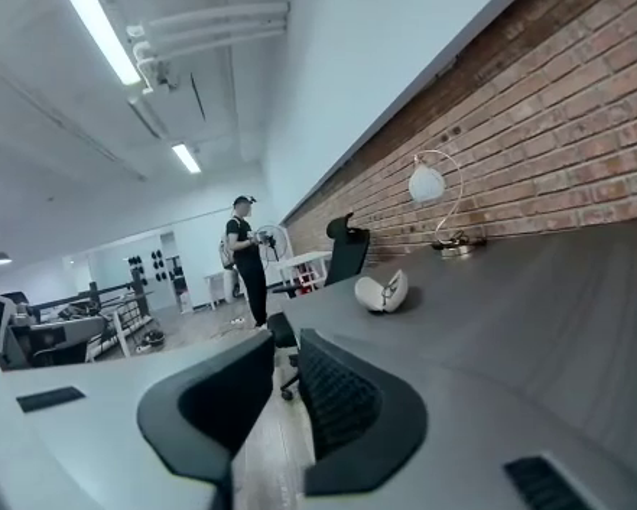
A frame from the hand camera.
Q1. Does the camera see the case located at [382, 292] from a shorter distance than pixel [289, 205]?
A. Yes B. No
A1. A.

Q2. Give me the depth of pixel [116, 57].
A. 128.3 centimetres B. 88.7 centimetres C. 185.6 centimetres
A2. B.

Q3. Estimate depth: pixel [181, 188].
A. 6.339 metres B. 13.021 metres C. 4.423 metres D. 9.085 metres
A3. C.

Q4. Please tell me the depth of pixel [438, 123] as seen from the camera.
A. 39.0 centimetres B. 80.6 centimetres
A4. B.

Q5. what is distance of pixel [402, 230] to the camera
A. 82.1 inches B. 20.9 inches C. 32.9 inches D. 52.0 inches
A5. D.

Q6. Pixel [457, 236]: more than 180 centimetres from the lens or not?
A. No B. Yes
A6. A.

